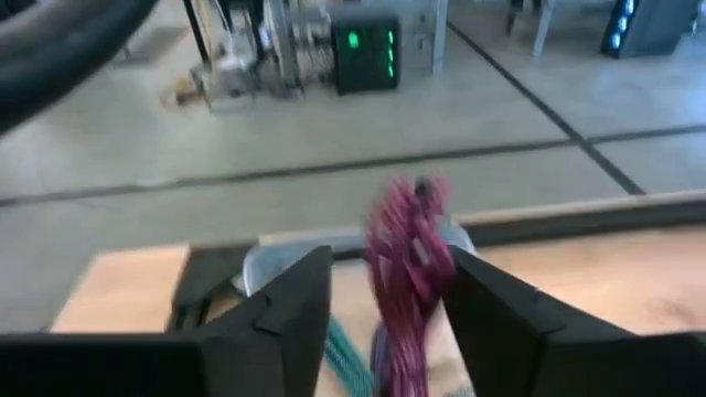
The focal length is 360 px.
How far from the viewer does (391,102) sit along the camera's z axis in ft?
8.313

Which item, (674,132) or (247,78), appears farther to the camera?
(247,78)

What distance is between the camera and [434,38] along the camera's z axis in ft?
9.216

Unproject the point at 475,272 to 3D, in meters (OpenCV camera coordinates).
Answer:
(0.028, 0.017, 0.083)

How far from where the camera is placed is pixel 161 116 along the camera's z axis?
2621mm

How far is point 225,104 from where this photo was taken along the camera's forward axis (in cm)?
271.3

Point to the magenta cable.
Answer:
(406, 258)

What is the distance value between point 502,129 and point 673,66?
68.00 inches

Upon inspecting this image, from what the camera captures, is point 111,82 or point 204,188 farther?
point 111,82

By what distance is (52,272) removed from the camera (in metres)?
1.516

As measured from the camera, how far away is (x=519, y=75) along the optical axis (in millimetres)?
2749

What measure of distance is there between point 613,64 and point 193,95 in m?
3.354

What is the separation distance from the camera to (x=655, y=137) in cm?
196.8

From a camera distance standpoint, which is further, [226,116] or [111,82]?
[111,82]

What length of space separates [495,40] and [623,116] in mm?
1609

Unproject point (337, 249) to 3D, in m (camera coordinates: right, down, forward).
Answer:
(-0.013, 0.033, 0.247)

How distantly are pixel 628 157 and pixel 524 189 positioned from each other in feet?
2.175

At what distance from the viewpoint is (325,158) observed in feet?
6.704
